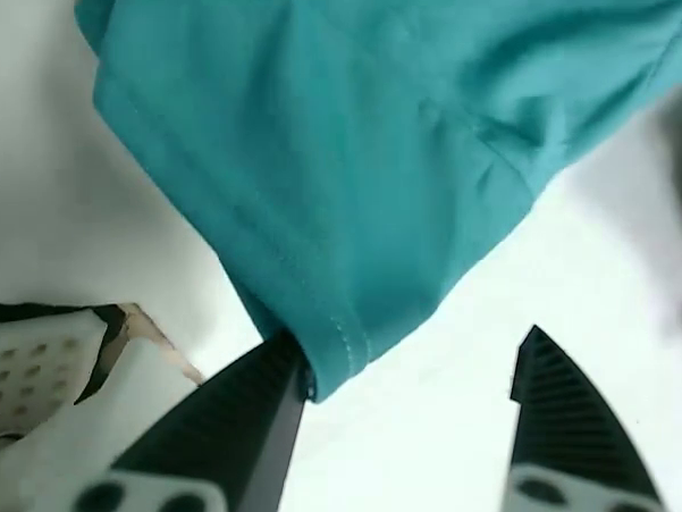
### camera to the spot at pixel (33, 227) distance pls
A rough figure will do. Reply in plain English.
That's 18 centimeters.

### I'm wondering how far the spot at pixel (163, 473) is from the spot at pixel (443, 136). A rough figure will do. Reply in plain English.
That's roughly 14 centimeters.

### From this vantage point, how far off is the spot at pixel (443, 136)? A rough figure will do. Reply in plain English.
I'd say 18 centimeters.

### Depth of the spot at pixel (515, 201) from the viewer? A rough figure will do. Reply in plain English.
Its depth is about 19 centimeters.

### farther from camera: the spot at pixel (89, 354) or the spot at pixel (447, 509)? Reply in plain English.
The spot at pixel (447, 509) is deeper.

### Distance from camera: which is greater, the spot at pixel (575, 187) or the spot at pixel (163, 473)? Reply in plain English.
It would be the spot at pixel (575, 187).

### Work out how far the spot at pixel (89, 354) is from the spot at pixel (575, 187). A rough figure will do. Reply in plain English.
The distance is about 19 centimeters.

